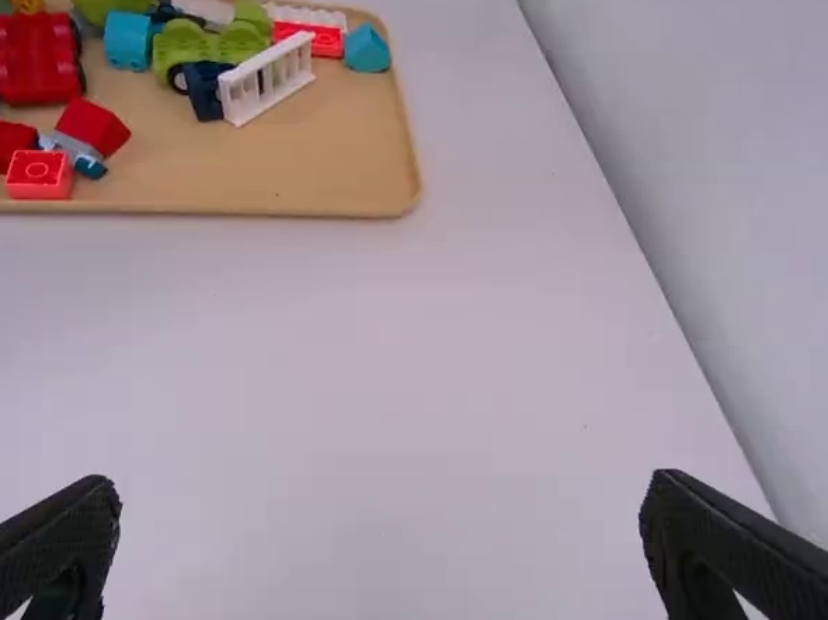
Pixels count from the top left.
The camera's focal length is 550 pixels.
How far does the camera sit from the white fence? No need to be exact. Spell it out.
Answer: Forty-four centimetres
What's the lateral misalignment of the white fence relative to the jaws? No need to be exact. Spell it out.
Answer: Nine centimetres to the left
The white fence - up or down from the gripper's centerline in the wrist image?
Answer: Up
